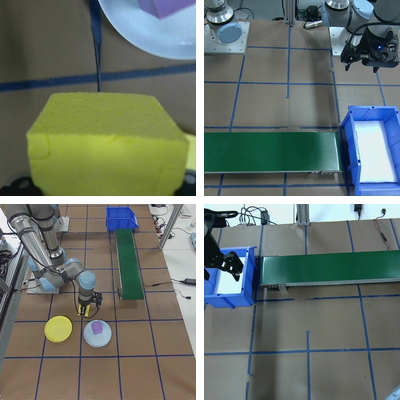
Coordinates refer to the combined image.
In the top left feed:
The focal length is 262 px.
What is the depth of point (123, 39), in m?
0.270
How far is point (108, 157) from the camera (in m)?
0.105
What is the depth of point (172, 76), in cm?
28.4
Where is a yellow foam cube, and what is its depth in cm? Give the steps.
Location: (108, 145)
Edge pixels: (27, 144), (188, 144)
Apparent span = 188 - 27 = 161 px
True span ≈ 6.3 cm
Depth = focal length × true span / apparent span = 262 × 6.3 / 161 = 10.3 cm
